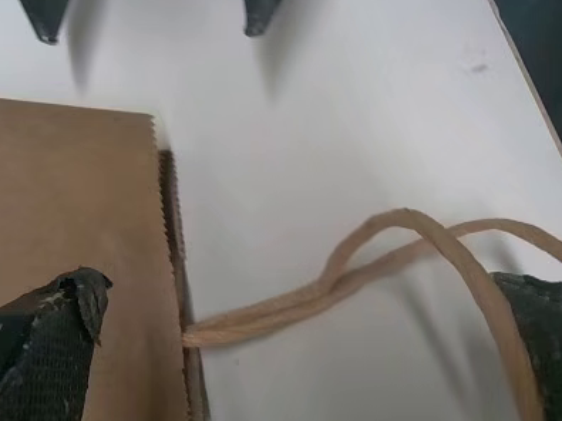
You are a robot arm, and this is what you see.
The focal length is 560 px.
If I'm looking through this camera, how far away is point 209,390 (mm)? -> 148 mm
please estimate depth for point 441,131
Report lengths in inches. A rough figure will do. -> 7 in
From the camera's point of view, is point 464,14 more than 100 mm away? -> yes
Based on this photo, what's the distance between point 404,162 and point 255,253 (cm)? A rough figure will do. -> 5 cm
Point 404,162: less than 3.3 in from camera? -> no
